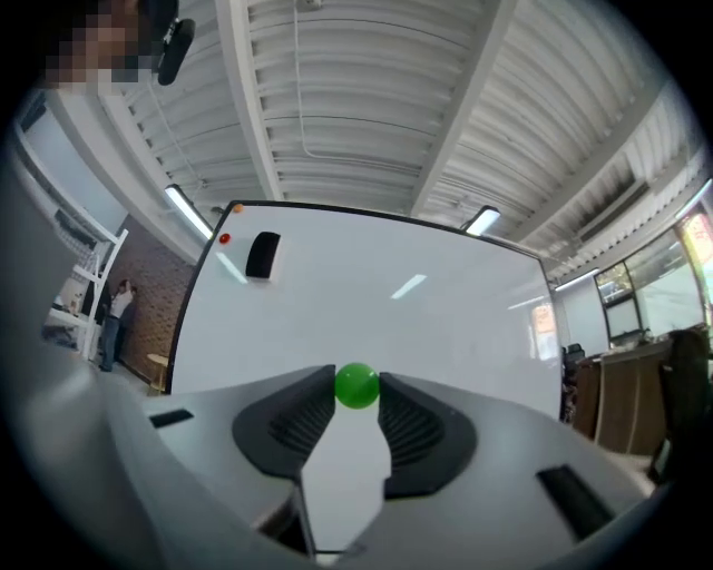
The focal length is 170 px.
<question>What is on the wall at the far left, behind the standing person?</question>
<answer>It is a reddish-brown brick surface.</answer>
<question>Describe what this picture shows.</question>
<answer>A gripper holds a small round green object in front of a large whiteboard, in a room with a white ribbed ceiling and a person in the background at left.</answer>
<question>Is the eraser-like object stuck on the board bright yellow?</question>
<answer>No, it's black and white.</answer>
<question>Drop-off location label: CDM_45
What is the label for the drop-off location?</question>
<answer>CDM_45</answer>
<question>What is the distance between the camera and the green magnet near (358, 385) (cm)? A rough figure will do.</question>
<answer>10</answer>
